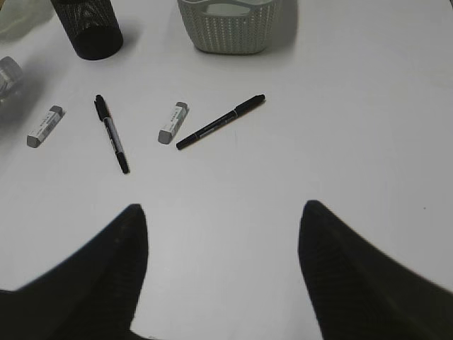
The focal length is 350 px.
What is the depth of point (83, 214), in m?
0.39
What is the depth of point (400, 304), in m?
0.06
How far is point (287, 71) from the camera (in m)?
0.50
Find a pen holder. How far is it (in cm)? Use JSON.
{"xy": [86, 25], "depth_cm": 50.2}
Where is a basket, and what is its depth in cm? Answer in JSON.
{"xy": [231, 25], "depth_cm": 47.1}
